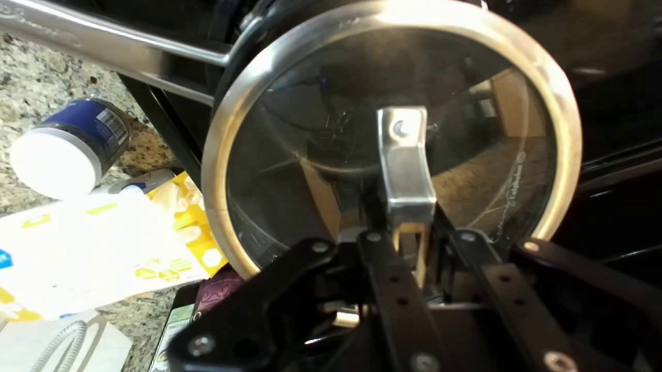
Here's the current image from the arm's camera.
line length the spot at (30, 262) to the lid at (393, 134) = 45 cm
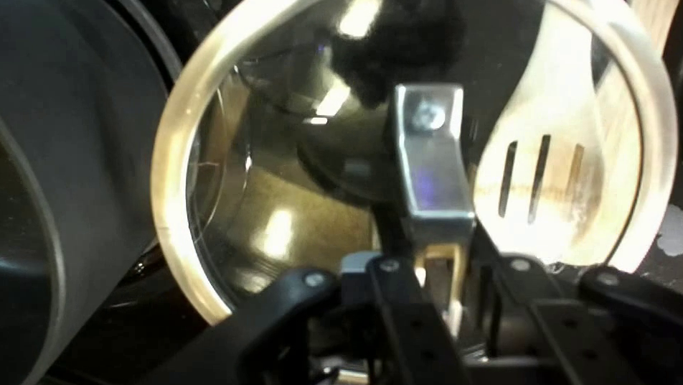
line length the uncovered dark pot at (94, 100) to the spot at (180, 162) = 5 cm
